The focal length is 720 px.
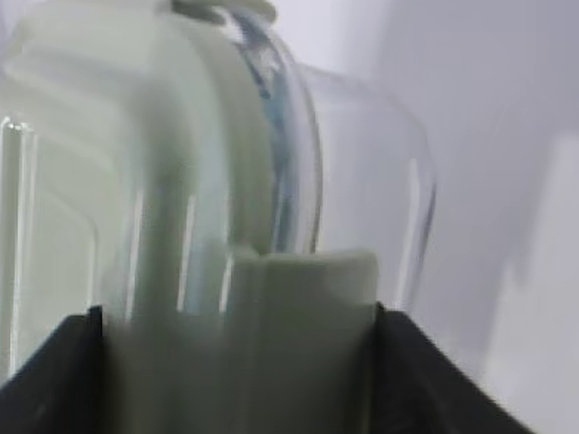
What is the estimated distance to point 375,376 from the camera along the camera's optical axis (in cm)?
10.6

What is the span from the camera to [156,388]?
104mm

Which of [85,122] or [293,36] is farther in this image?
[293,36]

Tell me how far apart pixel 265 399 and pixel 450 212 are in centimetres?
10.0

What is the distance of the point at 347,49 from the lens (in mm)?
208

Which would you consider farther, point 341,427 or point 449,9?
point 449,9

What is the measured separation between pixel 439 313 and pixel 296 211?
0.10 meters

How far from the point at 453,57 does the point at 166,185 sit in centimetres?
10.8

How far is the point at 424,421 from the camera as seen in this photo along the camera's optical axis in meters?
0.09

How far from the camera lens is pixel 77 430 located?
0.305ft

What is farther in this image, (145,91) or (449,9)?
(449,9)

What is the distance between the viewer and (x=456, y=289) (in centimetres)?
18.6

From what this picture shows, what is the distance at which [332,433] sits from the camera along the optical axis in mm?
107

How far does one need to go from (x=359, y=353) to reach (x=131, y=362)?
3.3 centimetres

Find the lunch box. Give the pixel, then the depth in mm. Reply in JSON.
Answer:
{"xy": [148, 171], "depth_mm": 101}

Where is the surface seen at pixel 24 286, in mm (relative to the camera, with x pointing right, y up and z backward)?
(-56, -15, -150)

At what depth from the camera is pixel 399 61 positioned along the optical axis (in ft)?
0.64

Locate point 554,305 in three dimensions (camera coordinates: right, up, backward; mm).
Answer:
(60, -20, -171)
